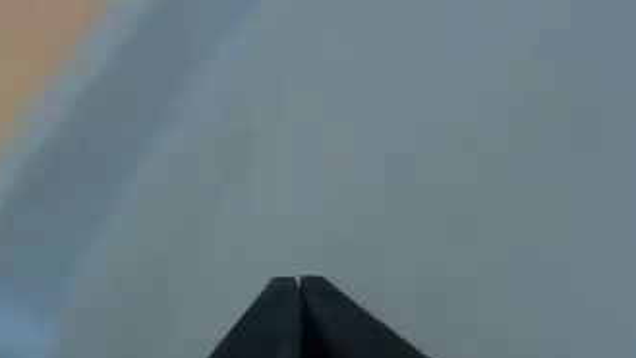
In the wrist view, the vertical jog that puts the tool tip in line with the grey tray at (540, 76) is 3.2 centimeters up.
The axial distance from the jaws to the grey tray at (540, 76) is 5.0 centimeters.
To line the gripper up with the grey tray at (540, 76), it needs to move 6.1 centimeters right.
